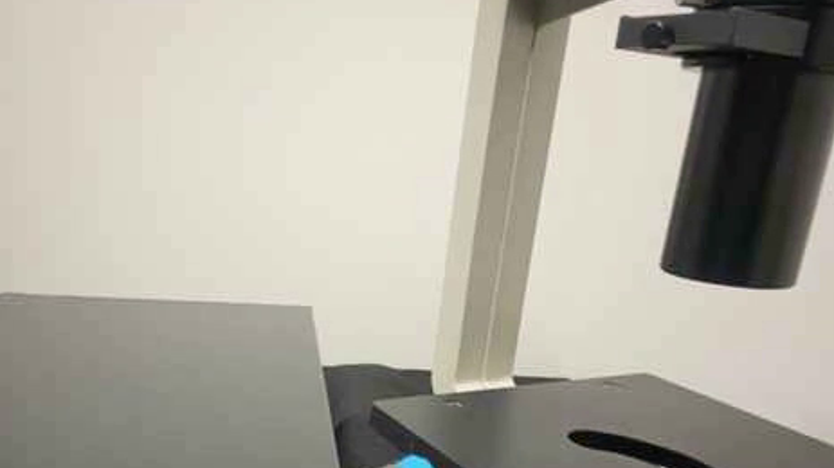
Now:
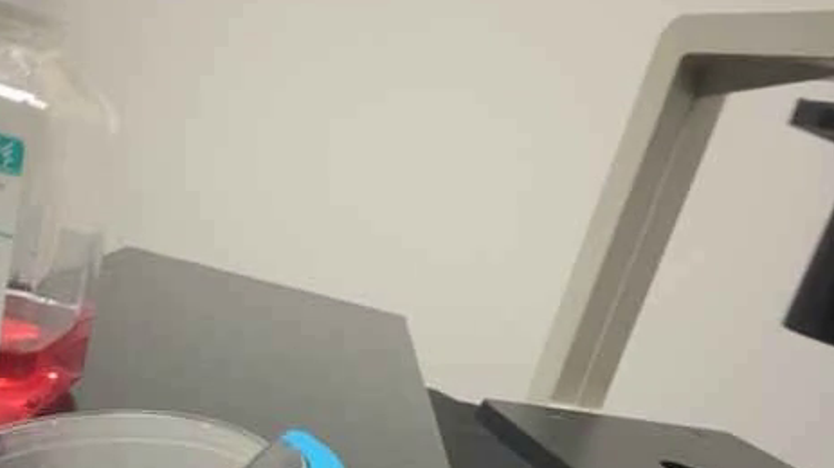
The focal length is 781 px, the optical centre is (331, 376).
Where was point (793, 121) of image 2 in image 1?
[618, 45]
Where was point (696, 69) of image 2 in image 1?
out of view
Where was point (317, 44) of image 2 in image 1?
[176, 30]
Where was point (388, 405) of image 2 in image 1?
[279, 425]
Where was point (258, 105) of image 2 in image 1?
[129, 106]
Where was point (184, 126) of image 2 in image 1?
[57, 144]
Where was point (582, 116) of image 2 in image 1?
[465, 53]
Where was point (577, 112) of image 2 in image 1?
[459, 50]
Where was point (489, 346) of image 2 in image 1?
[421, 308]
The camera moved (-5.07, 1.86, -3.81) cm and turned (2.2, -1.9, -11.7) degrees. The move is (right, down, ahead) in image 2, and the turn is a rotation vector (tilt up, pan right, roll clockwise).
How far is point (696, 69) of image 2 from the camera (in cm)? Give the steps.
Match in image 1: out of view, so can't triangulate
Depth by eye: about 40.1 cm
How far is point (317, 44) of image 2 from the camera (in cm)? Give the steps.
Match in image 1: (176, 30)
Lens distortion: small
Without the rotation = (176, 30) rotated by (-2.2, 1.9, 11.7) degrees = (274, 46)
Shift in x = 274 - 317 = -43 px
Pixels from centre = 274 - 331 = -57 px
Depth = (focal length * move right - pixels from centre * move ahead) / shift = (781 * (-5.07) - (-57) * (-3.81)) / (-43) = (-3959.67 - 217.17) / (-43) = -4176.84 / (-43) = 97.1 cm
